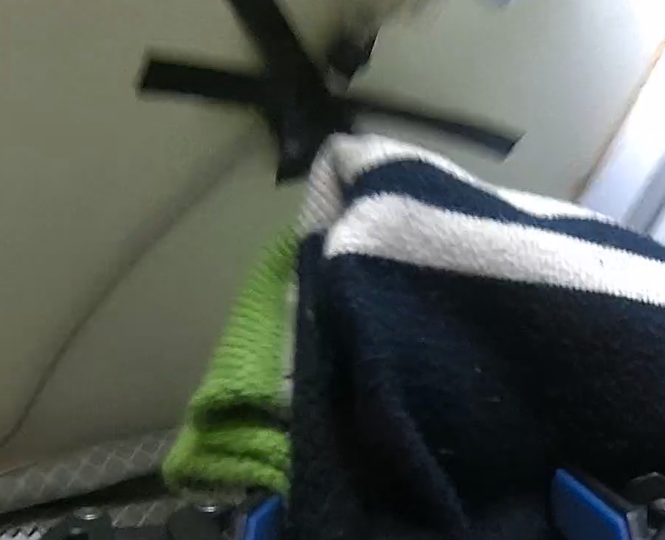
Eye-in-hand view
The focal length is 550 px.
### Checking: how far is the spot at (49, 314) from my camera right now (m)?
0.248 m.

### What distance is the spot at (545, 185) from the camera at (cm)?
That's 37.7 cm.

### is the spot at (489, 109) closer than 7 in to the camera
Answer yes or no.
no

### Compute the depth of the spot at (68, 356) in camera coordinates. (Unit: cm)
The spot at (68, 356) sits about 26.3 cm away.

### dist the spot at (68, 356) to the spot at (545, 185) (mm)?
roughly 330 mm

